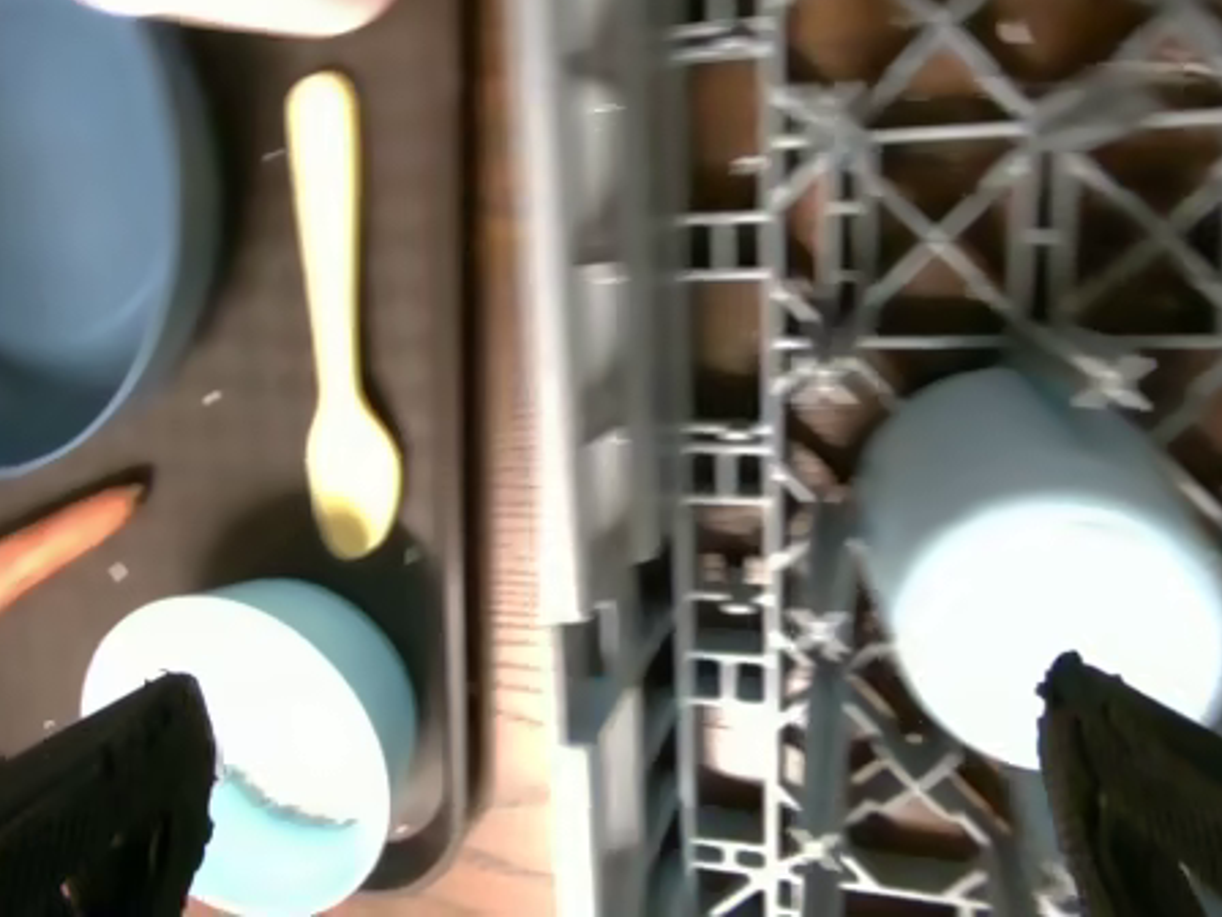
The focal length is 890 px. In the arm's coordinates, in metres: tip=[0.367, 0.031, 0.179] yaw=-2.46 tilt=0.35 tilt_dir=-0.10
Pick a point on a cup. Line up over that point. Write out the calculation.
Cup: pixel (1054, 560)
Going straight down, the gripper lands at: (761, 437)
Gap right in the picture ≈ 0.061 m
Gap up in the picture ≈ -0.002 m
Picture right, in the arm's axes = (cos(yaw), sin(yaw)) = (cos(-2.46), sin(-2.46)) = (-0.777, -0.630)
Picture up, in the arm's axes = (-sin(yaw), cos(yaw)) = (0.630, -0.777)
Move = gap right × picture right + gap up × picture up = 0.061 × (-0.777, -0.630) + (-0.002) × (0.630, -0.777) = (-0.049, -0.037) m
New position = tip + move = (0.367, 0.031) + (-0.049, -0.037) = (0.318, -0.006) m
Length of the move = √((-0.049)² + (-0.037)²) = 0.061 m
Lined up to begin with (within 0.02 m)? 0.061 ≥ 0.02, so no
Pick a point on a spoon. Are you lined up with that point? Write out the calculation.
Spoon: pixel (334, 290)
Going straight down, the gripper lands at: (761, 437)
Gap right in the picture ≈ -0.143 m
Gap up in the picture ≈ 0.040 m
Picture right, in the arm's axes = (cos(yaw), sin(yaw)) = (cos(-2.46), sin(-2.46)) = (-0.777, -0.630)
Picture up, in the arm's axes = (-sin(yaw), cos(yaw)) = (0.630, -0.777)
Move = gap right × picture right + gap up × picture up = -0.143 × (-0.777, -0.630) + 0.040 × (0.630, -0.777) = (0.136, 0.059) m
New position = tip + move = (0.367, 0.031) + (0.136, 0.059) = (0.503, 0.090) m
Length of the move = √(0.136² + 0.059²) = 0.148 m
Lined up (within 0.02 m)? 0.148 ≥ 0.02, so no
